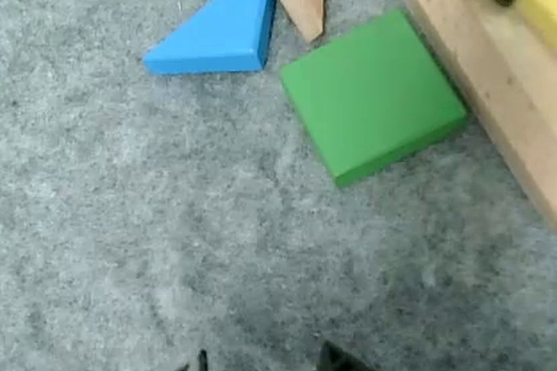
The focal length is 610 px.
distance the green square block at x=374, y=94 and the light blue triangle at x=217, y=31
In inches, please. Around 1.9 in.
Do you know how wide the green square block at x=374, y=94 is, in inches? Around 1.3 in.
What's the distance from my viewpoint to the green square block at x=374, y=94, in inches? Around 5.7 in.
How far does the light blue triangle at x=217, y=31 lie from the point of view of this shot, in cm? Around 16.3 cm.
